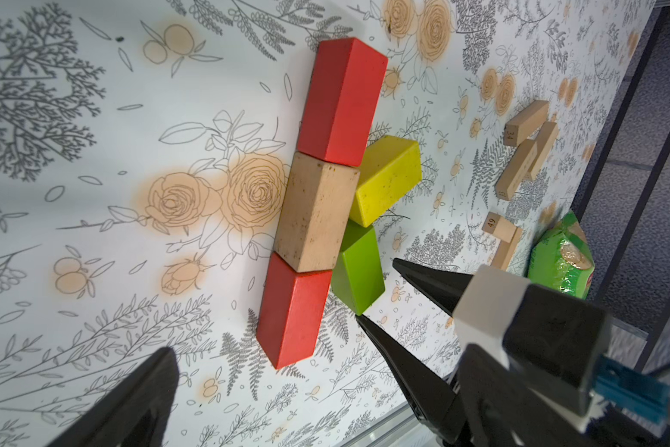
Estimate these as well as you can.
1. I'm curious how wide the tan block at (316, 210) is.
3.9 cm
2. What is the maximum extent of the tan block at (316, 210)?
5.9 cm
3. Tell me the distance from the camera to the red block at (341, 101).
14.7 cm
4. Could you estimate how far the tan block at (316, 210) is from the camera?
15.6 cm
